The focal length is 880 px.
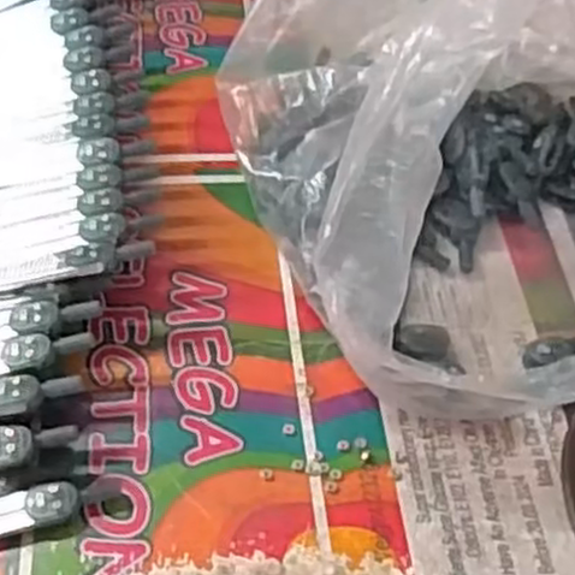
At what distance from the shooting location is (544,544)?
32.0cm

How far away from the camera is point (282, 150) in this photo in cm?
40.4

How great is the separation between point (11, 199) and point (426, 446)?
195 mm

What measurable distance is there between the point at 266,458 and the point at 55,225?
0.12m

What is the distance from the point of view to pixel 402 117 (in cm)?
34.8

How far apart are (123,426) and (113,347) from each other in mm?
37

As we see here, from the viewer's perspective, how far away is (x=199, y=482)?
32.0 centimetres

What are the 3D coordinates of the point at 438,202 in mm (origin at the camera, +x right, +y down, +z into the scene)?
(66, -38, 409)

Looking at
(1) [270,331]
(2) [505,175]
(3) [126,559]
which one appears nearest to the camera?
(3) [126,559]

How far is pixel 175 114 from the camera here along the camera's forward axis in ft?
1.45

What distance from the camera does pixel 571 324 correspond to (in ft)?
1.26

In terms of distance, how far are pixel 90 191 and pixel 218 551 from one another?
154 millimetres

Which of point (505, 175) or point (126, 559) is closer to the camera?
point (126, 559)

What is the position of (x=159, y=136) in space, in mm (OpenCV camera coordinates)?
(-64, -74, 431)

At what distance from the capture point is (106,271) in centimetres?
33.3

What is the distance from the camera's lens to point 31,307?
32.4 cm

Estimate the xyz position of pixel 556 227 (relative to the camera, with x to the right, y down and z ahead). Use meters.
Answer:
(0.121, -0.027, 0.421)

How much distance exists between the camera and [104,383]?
0.34 metres

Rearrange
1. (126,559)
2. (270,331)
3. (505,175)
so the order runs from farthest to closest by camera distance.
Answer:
(505,175), (270,331), (126,559)

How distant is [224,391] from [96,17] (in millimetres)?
200

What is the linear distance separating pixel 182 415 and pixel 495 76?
0.761ft
